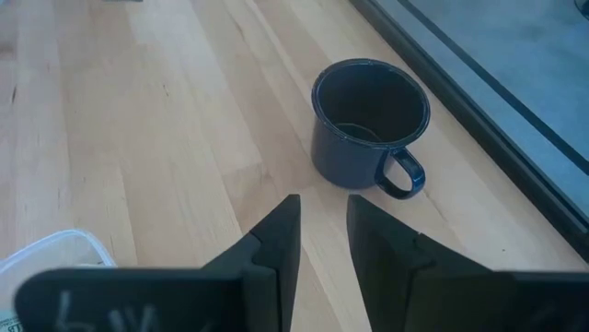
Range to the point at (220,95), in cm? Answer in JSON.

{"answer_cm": 36.7}

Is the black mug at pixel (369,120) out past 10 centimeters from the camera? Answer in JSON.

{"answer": true}

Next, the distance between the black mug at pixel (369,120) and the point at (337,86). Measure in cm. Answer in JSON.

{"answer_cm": 6.2}

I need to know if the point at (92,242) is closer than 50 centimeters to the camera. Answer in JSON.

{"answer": true}

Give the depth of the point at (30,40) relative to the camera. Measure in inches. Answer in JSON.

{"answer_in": 15.6}

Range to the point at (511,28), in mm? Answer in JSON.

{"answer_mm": 1229}

